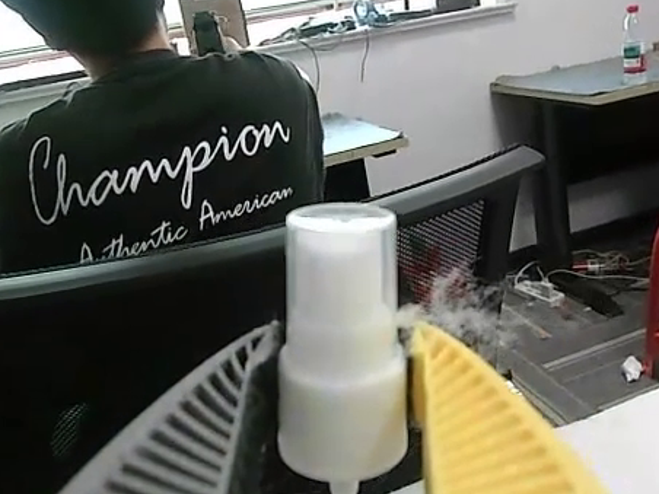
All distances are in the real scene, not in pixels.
The straight-line distance between the spot at pixel (67,213) and the spot at pixel (540,251) is 180.3 centimetres.
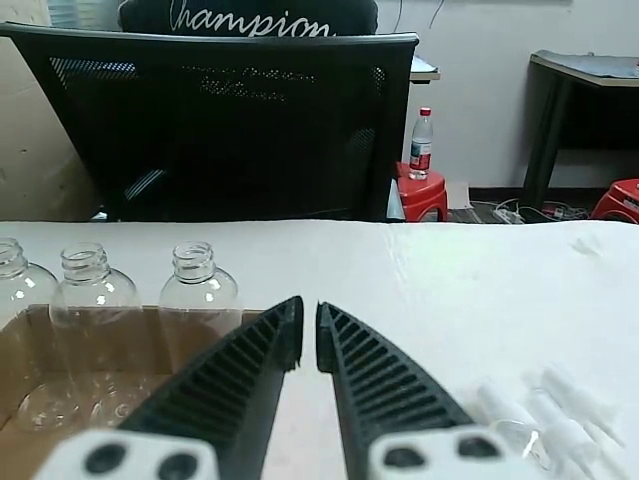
The straight-line distance between the spot at pixel (36,319) and the spot at pixel (526,150) is 230.9 centimetres.
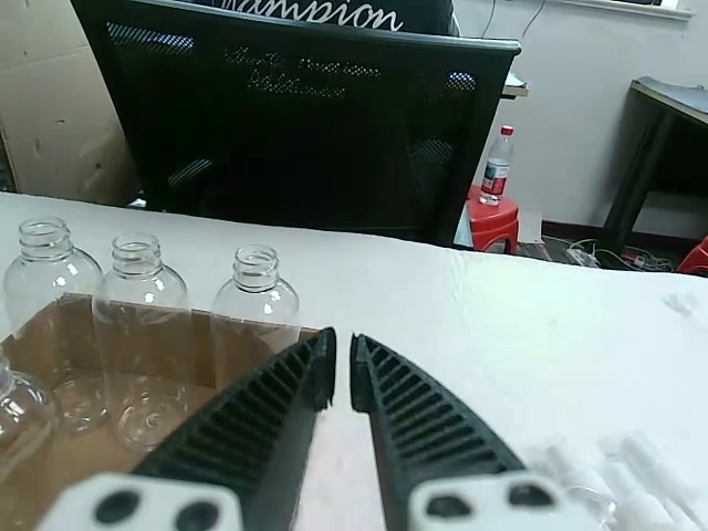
The straight-line distance between the spot at pixel (285,31) and the spot at pixel (653,430) is 43.6 centimetres.
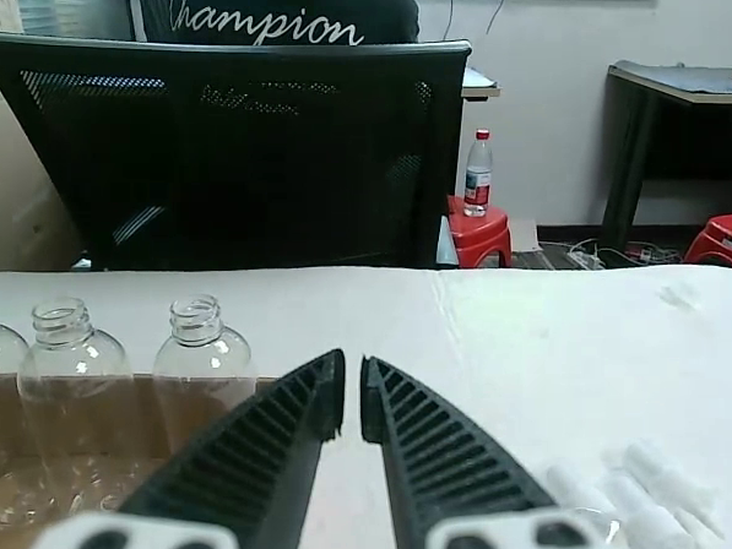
The straight-line distance between the spot at pixel (304,37) and the spot at pixel (430,266) is 37.8 centimetres.
